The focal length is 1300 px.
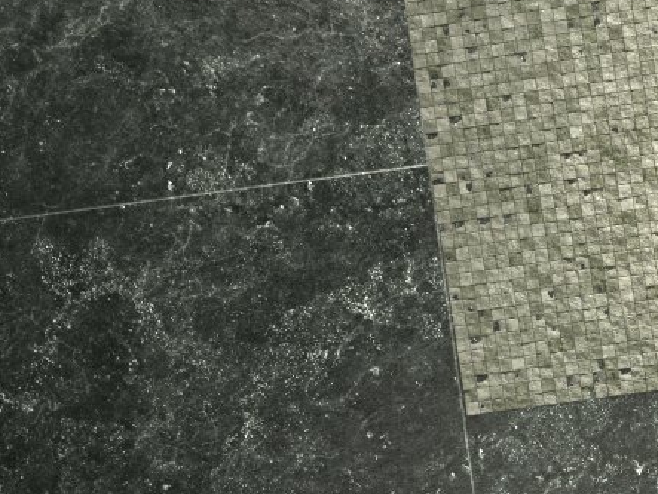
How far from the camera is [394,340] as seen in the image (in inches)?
81.7

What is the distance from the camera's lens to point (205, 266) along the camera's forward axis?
2122mm

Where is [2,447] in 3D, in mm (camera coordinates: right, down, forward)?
(-511, 316, 2229)

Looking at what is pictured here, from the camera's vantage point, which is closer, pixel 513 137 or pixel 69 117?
pixel 513 137

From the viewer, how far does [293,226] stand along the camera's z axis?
209 centimetres

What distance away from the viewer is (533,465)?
6.73ft

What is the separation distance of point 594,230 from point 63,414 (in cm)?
90

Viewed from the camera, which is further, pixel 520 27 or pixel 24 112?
pixel 24 112

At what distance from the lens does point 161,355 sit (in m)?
2.16

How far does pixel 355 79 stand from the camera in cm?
204

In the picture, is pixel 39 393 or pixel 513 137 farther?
pixel 39 393

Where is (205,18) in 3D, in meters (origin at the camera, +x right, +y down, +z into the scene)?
(-0.19, -0.36, 2.07)

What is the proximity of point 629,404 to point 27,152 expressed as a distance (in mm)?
1028

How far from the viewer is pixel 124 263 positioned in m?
2.15

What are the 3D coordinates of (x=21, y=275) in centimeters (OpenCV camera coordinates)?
(-48, 4, 219)

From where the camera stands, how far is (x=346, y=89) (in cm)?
204

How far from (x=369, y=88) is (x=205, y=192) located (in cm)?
31

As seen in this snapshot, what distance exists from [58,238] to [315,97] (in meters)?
0.47

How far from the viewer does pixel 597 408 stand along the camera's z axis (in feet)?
6.62

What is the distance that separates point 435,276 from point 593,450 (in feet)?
1.21

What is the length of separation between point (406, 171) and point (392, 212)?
69mm
